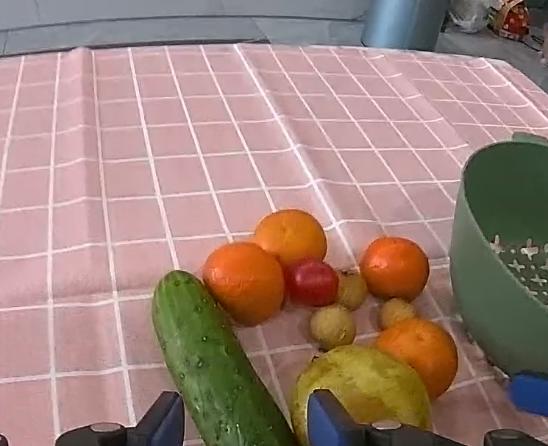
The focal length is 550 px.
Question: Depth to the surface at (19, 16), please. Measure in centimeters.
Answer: Estimated at 150.1 centimeters.

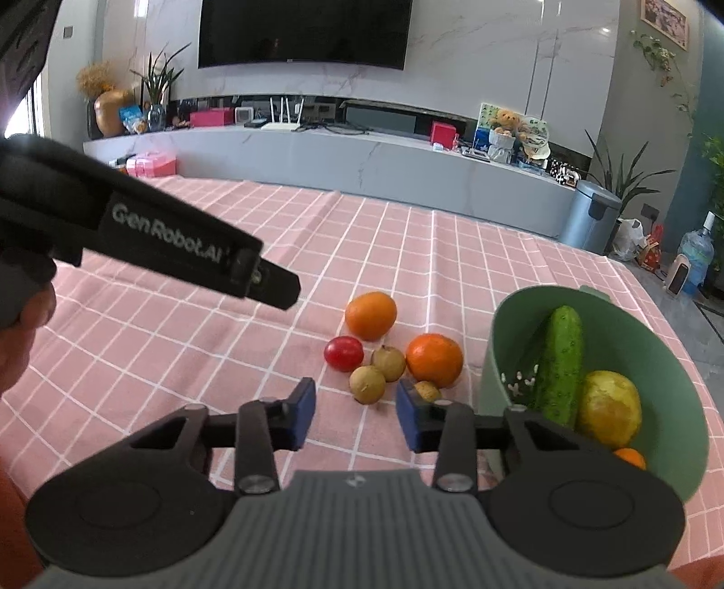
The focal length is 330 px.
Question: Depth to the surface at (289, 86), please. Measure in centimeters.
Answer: Estimated at 165.2 centimeters.

